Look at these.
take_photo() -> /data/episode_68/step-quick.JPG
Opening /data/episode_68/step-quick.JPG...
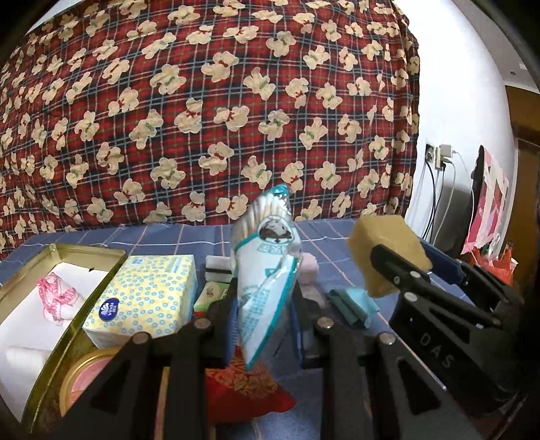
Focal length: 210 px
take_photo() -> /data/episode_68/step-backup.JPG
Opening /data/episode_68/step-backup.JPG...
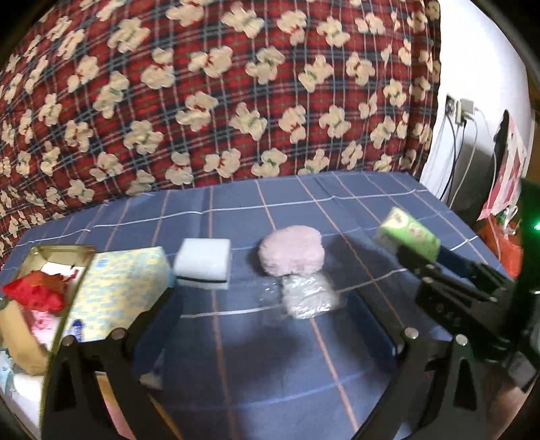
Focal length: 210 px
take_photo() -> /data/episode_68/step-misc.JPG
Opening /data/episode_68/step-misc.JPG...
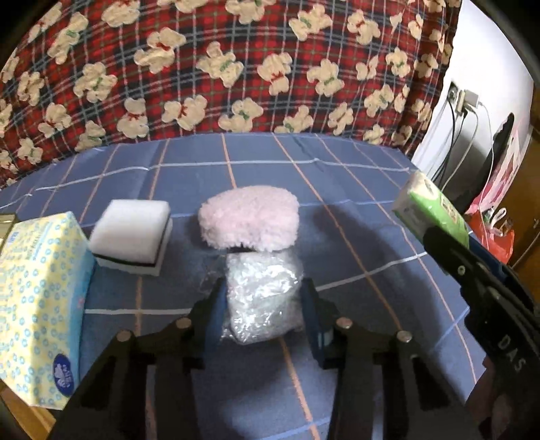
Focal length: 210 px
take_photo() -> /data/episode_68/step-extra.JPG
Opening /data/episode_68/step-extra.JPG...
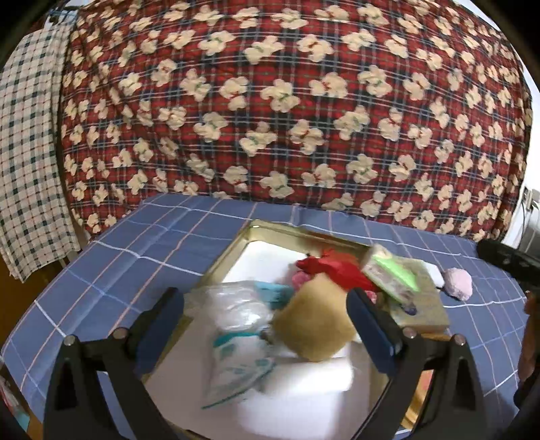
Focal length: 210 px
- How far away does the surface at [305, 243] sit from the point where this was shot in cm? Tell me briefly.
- About 31.6 centimeters from the camera.
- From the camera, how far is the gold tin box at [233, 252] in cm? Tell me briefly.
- Around 27.6 centimeters.
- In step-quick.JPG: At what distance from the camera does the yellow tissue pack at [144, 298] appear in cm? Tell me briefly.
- Looks like 15.7 centimeters.
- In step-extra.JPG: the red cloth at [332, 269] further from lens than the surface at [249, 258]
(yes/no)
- no
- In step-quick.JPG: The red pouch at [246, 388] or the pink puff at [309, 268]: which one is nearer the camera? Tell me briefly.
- Looks like the red pouch.
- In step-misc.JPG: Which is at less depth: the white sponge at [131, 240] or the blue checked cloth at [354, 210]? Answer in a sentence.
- The white sponge is closer.
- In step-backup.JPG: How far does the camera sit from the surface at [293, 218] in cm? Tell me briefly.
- Maybe 31.3 centimeters.
